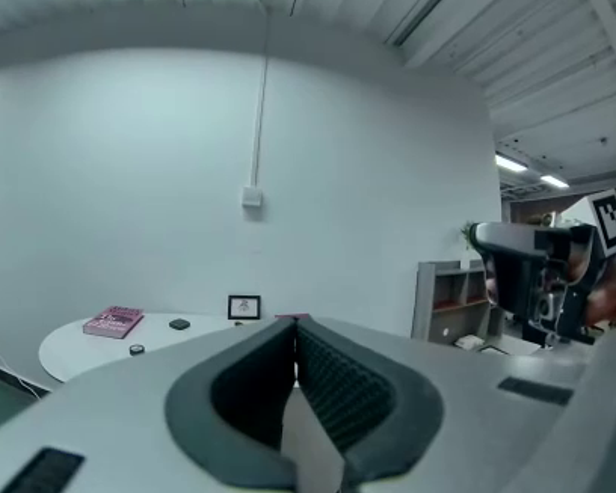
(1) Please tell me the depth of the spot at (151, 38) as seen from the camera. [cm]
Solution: around 80.3 cm
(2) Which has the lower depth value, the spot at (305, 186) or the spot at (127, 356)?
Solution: the spot at (127, 356)
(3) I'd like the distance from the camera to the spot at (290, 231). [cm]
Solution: around 112.9 cm
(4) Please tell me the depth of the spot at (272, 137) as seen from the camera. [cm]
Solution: around 106.7 cm
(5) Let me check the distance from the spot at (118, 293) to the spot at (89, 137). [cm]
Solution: around 82.5 cm
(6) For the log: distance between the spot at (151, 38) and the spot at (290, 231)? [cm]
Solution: around 142.1 cm
